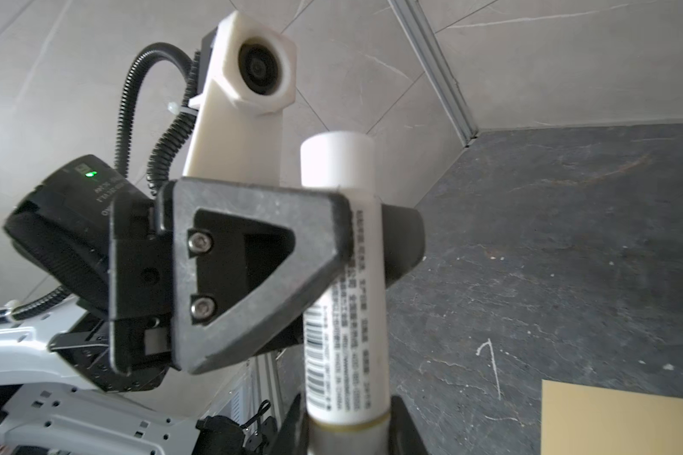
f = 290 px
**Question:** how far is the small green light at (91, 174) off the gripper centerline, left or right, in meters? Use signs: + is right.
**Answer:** -0.142

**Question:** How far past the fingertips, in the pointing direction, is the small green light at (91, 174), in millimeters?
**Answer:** 99

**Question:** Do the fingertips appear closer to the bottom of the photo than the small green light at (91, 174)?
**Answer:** yes

